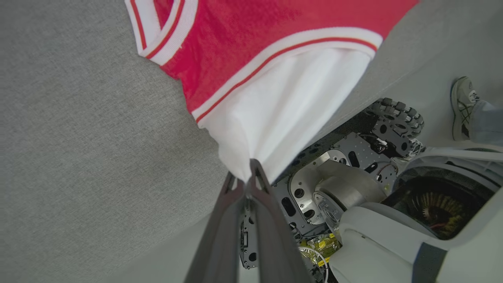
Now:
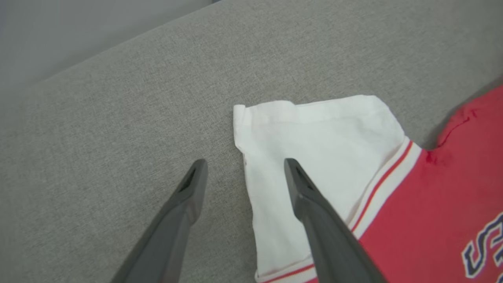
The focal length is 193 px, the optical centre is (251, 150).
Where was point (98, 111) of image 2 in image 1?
out of view
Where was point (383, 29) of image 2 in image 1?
out of view
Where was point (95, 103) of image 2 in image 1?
out of view
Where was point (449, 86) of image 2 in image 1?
out of view
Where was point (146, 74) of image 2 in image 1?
out of view
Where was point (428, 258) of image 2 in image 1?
out of view
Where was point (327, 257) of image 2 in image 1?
on the gripper
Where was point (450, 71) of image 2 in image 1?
out of view
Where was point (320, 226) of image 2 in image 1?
on the gripper
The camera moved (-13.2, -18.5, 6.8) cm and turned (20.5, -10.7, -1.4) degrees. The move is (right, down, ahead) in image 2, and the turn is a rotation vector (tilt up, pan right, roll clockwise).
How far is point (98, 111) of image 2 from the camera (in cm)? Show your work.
Match in image 1: out of view, so can't triangulate
Depth by eye ~ 15.1 cm
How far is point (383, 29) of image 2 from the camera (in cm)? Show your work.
Match in image 1: out of view, so can't triangulate
Depth by eye ~ 19.3 cm
